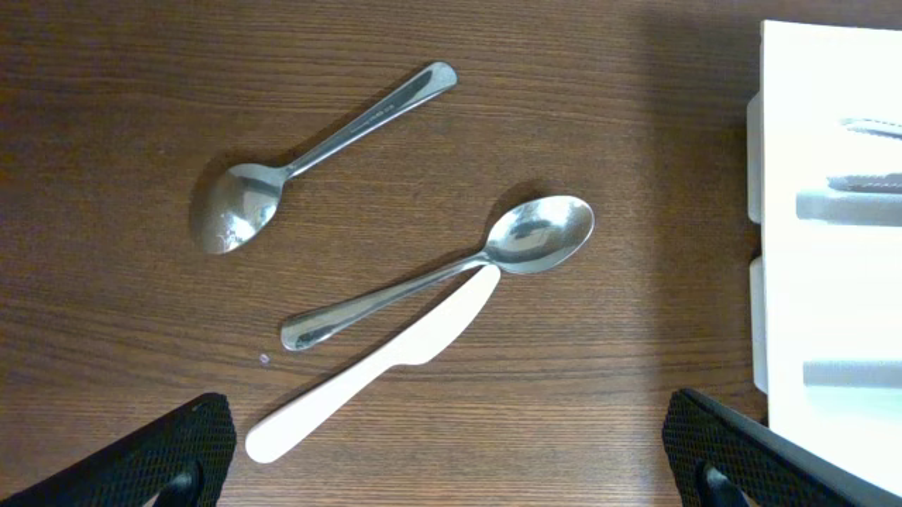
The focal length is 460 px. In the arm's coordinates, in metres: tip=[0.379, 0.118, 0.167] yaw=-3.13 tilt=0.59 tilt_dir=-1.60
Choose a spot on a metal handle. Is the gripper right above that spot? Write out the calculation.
Metal handle: at (433, 82)
Where the gripper would land: (440, 353)
Offset right in the picture ≈ -0.007 m
Offset up in the picture ≈ 0.167 m
Picture right, in the arm's axes = (cos(yaw), sin(yaw)) = (cos(-3.13), sin(-3.13)) = (-1.000, -0.012)
Picture up, in the arm's axes = (-sin(yaw), cos(yaw)) = (0.012, -1.000)
Move = offset right × picture right + offset up × picture up = -0.007 × (-1.000, -0.012) + 0.167 × (0.012, -1.000) = (0.009, -0.167) m
Target = tip + move = (0.379, 0.118) + (0.009, -0.167) = (0.388, -0.049) m
Distance to move = √(0.009² + (-0.167)²) = 0.167 m
Lined up (within 0.02 m)? 0.167 ≥ 0.02, so no
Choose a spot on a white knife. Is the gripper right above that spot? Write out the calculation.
White knife: at (286, 427)
Where the gripper would land: (440, 353)
Offset right in the picture ≈ -0.086 m
Offset up in the picture ≈ -0.042 m
Picture right, in the arm's axes = (cos(yaw), sin(yaw)) = (cos(-3.13), sin(-3.13)) = (-1.000, -0.012)
Picture up, in the arm's axes = (-sin(yaw), cos(yaw)) = (0.012, -1.000)
Move = offset right × picture right + offset up × picture up = -0.086 × (-1.000, -0.012) + (-0.042) × (0.012, -1.000) = (0.085, 0.043) m
Target = tip + move = (0.379, 0.118) + (0.085, 0.043) = (0.464, 0.161) m
Distance to move = √(0.085² + 0.043²) = 0.095 m
Lined up (within 0.02 m)? 0.095 ≥ 0.02, so no
